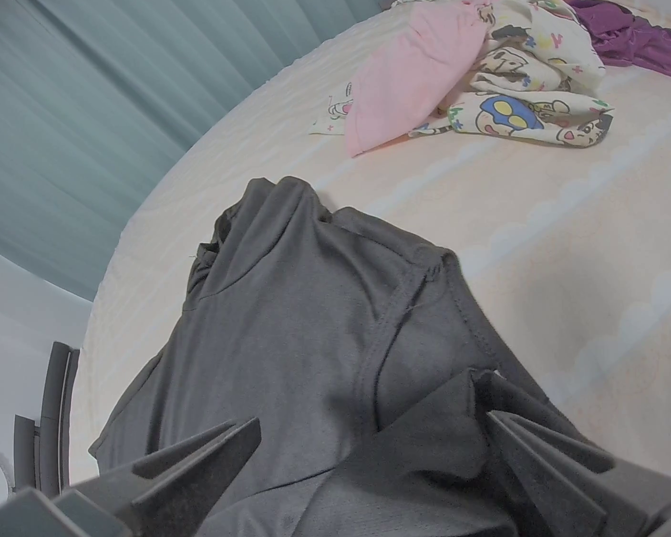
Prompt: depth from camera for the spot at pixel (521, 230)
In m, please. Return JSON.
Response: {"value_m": 0.115}

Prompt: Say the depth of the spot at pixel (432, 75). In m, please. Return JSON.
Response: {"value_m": 0.161}

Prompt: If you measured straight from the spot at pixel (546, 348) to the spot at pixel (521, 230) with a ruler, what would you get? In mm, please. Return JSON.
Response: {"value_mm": 67}

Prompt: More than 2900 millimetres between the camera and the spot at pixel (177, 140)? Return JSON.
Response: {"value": false}

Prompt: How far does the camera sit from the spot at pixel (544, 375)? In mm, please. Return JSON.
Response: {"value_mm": 79}

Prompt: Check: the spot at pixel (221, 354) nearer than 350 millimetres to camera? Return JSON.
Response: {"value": true}

